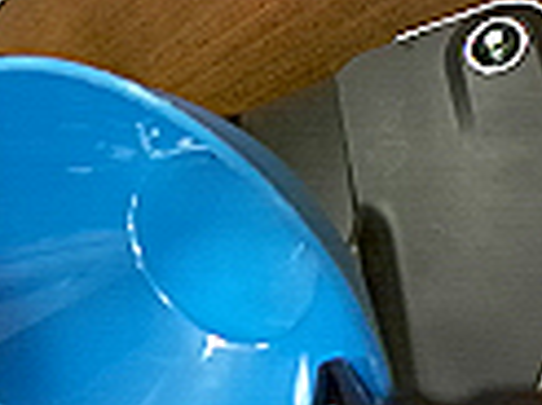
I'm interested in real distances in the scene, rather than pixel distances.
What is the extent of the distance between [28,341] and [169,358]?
59mm

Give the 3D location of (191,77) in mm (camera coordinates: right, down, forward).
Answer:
(-166, -266, 850)

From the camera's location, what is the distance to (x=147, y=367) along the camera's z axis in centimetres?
18.7

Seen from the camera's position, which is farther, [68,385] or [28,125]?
[68,385]

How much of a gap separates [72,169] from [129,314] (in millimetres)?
73

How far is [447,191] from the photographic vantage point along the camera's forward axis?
408 mm

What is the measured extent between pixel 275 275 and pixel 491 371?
0.31 meters

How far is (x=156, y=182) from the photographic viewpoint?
0.18 meters

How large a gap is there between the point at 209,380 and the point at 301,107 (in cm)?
45.7

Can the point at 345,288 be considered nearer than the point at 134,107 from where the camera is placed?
Yes

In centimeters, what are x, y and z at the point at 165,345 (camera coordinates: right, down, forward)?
(-5.1, 6.9, 19.4)

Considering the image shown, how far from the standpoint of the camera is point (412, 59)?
44.5cm

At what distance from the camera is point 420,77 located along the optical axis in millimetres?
437

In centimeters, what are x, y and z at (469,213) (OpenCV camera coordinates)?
(20.1, 1.1, 39.5)

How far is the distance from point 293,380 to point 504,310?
0.29m

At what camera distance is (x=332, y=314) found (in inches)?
5.83

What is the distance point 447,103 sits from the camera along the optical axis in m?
0.42

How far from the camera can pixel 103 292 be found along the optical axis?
0.19 m

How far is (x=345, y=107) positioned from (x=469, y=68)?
14.0 cm

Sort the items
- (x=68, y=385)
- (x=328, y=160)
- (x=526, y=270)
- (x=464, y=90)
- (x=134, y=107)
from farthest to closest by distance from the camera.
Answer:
(x=328, y=160)
(x=464, y=90)
(x=526, y=270)
(x=68, y=385)
(x=134, y=107)

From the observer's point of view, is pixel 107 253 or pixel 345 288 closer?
pixel 345 288

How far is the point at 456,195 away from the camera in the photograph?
1.322 ft

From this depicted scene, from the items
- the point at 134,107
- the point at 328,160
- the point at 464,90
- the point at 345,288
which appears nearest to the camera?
the point at 345,288
